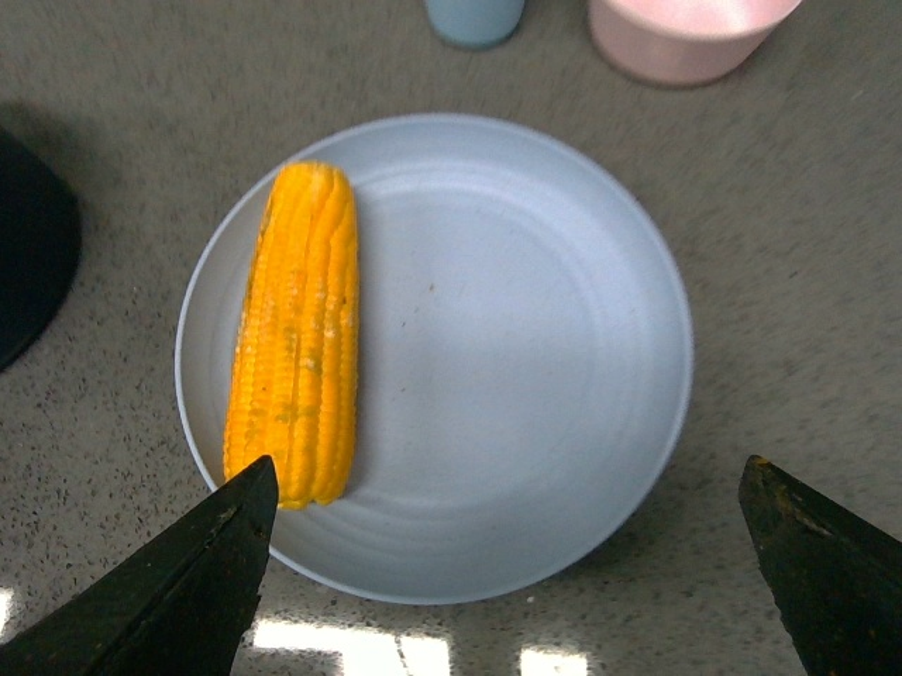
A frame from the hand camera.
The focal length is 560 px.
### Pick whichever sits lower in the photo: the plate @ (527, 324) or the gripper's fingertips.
the gripper's fingertips

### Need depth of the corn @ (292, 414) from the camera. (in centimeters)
about 21.3 centimeters

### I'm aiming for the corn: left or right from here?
left

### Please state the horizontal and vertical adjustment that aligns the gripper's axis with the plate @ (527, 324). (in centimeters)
right 2.8 centimeters and down 5.6 centimeters

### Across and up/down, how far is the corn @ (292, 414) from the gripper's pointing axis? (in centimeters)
left 6.9 centimeters and down 6.0 centimeters

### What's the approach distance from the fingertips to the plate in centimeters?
about 16.1 centimeters

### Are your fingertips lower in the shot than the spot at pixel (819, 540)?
no

